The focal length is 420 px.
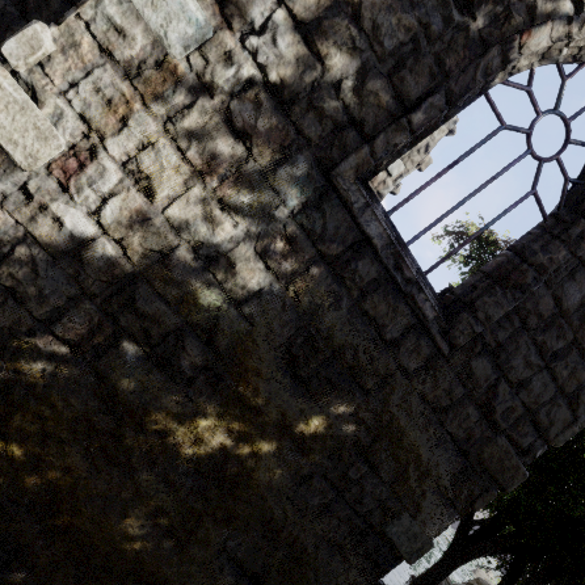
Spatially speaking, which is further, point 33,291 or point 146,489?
point 146,489

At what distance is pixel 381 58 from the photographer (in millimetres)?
3170

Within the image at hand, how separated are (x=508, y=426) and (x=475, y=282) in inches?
65.4

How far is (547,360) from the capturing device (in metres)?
4.50

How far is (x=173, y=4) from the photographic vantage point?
2.70 m

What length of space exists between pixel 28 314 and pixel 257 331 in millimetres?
1781

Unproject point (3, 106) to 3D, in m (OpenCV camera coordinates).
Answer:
(-1.91, -1.23, 2.64)

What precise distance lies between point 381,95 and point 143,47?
1.81 meters

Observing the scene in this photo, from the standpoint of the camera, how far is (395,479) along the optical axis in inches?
177

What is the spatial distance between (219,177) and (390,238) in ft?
5.03

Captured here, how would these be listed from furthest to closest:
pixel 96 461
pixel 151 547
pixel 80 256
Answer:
pixel 151 547 > pixel 96 461 > pixel 80 256

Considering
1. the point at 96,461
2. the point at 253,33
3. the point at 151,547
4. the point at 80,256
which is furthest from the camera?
the point at 151,547

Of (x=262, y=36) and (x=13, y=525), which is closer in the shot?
(x=262, y=36)

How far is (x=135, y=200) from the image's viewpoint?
306 cm

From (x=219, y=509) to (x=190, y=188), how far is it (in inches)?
118

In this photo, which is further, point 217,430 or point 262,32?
point 217,430

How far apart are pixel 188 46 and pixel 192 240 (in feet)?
4.56

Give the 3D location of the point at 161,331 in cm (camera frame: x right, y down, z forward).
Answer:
(-107, 30, 344)

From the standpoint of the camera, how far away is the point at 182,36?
2767 millimetres

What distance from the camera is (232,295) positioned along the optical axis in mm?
3473

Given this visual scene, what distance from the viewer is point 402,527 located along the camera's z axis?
15.4 feet

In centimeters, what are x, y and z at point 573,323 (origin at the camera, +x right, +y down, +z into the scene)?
(288, 30, 443)

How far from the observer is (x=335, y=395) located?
401cm
